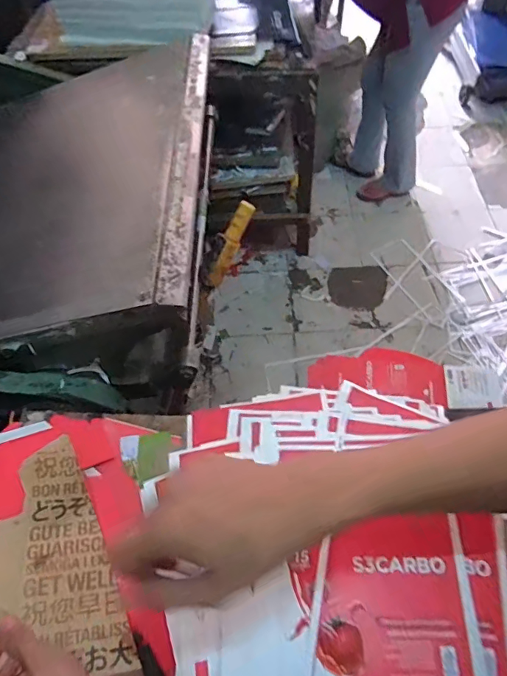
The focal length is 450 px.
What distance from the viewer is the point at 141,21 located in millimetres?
1332

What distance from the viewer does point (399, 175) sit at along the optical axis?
2092mm

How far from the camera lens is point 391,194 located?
2.176 m

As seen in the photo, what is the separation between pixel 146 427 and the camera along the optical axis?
68.3cm

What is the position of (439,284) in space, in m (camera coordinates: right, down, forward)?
(0.774, -0.223, 1.858)

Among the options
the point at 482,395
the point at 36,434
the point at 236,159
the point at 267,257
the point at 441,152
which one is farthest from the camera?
the point at 441,152

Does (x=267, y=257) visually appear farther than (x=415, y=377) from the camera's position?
Yes

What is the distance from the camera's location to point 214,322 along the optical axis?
1797mm

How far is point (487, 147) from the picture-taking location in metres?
2.385

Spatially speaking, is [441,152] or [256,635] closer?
[256,635]

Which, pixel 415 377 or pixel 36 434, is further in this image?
pixel 415 377

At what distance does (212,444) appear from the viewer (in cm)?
49.6

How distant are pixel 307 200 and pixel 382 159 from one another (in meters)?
0.619

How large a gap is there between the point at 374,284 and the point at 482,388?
927mm

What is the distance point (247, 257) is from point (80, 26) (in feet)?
3.154

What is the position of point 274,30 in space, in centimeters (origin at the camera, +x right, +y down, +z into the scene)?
(6.7, -96.1, 143.5)

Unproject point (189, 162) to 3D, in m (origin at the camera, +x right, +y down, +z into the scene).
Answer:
(-0.119, -0.330, 0.866)

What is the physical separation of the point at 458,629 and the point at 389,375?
2.271ft

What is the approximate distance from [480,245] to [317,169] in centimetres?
88.0

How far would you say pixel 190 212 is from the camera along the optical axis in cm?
78.8

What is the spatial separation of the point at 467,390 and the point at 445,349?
716 mm

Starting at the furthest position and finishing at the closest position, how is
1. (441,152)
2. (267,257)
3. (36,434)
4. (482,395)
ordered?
(441,152)
(267,257)
(482,395)
(36,434)

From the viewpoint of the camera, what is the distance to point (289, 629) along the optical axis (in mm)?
364
